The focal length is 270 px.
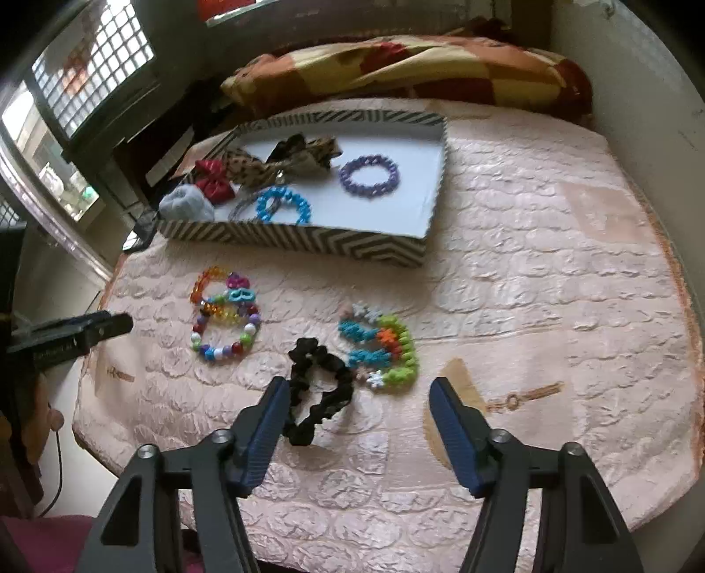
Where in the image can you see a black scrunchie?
(319, 390)

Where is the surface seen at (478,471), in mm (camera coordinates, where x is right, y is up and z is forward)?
(35, -46, 62)

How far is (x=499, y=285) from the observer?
0.191 m

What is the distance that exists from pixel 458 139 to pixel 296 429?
0.371 metres

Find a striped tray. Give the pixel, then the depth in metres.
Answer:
[309,240], 0.210 metres

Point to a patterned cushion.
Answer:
[397,70]

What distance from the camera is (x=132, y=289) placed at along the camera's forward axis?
0.846ft

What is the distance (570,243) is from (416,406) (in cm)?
21.6

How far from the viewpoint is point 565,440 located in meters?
0.130

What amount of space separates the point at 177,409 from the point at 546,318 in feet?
1.006

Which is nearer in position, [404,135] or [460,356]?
[460,356]

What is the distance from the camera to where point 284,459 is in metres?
0.158

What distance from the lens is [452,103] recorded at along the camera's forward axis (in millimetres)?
302

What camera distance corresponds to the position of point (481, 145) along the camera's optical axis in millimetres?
278

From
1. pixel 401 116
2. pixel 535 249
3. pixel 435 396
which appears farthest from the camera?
pixel 401 116

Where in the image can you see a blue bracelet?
(281, 205)

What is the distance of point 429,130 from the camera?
28.0cm

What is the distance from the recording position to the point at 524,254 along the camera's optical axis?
20.0 centimetres

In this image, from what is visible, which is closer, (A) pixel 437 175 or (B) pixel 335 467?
(B) pixel 335 467

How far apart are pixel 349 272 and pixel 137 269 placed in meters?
0.288

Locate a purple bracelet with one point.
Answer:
(369, 175)

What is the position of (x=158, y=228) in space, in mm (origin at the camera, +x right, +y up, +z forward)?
(-245, 104, 262)

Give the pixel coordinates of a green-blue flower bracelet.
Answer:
(383, 347)
